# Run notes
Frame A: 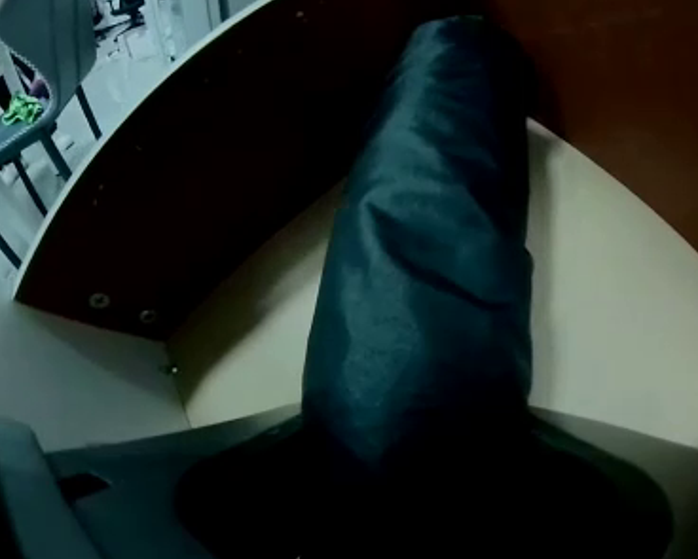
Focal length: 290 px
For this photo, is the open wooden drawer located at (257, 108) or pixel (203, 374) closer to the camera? The open wooden drawer located at (257, 108)
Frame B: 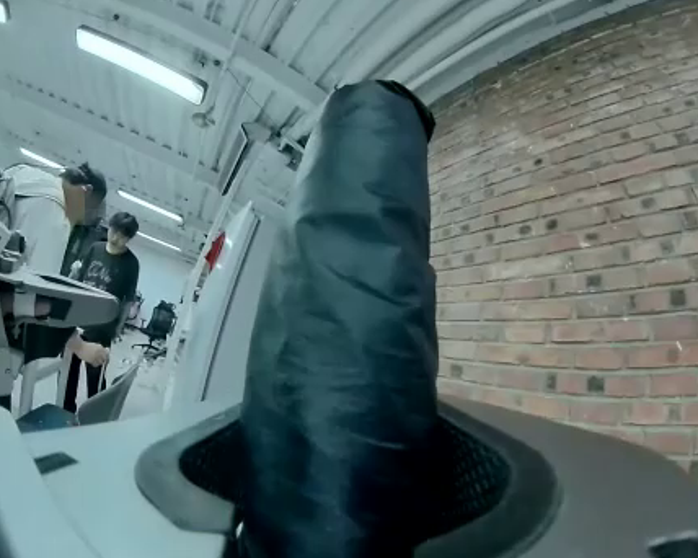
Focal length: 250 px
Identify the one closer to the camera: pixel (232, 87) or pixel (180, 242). Pixel (232, 87)
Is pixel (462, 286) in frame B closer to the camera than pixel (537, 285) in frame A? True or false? False
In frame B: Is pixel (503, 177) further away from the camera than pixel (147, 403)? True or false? False
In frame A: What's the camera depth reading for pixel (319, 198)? 17.5 cm
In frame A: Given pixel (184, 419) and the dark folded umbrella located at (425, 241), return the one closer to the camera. The dark folded umbrella located at (425, 241)
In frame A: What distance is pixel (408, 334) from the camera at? 8.5 cm
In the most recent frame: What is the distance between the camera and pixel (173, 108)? 190.6 cm
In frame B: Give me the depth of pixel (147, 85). 160.9 cm
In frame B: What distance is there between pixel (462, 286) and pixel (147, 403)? 314.3 cm
